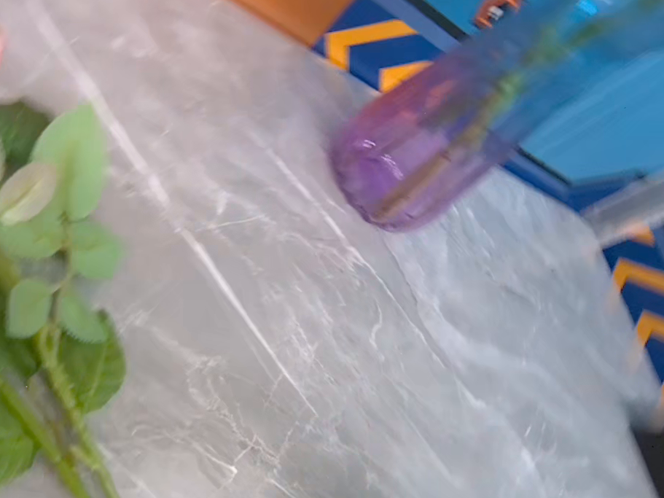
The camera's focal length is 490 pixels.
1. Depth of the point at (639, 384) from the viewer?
27 inches
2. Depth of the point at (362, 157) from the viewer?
16 inches
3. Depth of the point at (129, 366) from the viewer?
9 inches
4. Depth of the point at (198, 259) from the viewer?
11 inches
